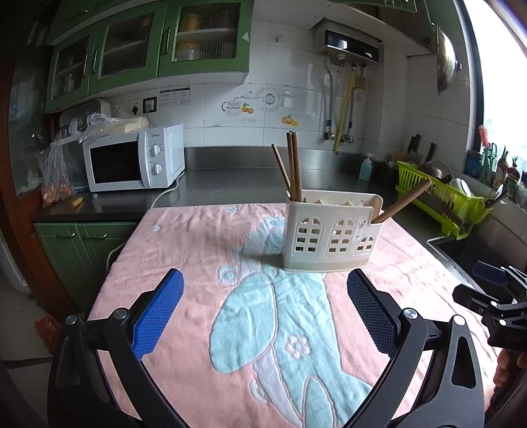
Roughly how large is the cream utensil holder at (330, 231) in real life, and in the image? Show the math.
True span ≈ 15.6 cm
Opposite edges: (330, 271), (334, 191)
Span in pixels = √((334 − 330)² + (271 − 191)²) = 80 px
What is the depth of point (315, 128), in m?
1.097
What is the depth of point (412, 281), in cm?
33.5
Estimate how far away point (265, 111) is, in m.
1.012
